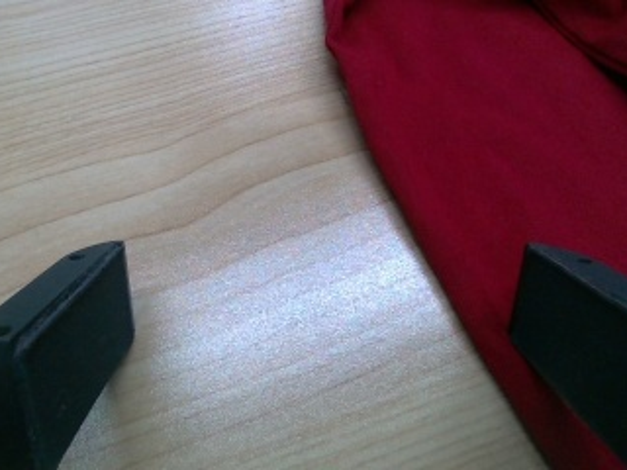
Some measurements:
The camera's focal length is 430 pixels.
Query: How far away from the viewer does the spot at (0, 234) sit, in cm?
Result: About 11 cm.
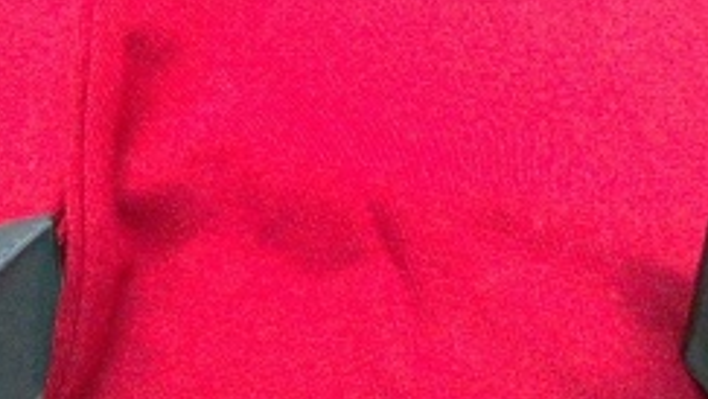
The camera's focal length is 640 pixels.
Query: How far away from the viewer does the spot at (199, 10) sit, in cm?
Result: About 11 cm.
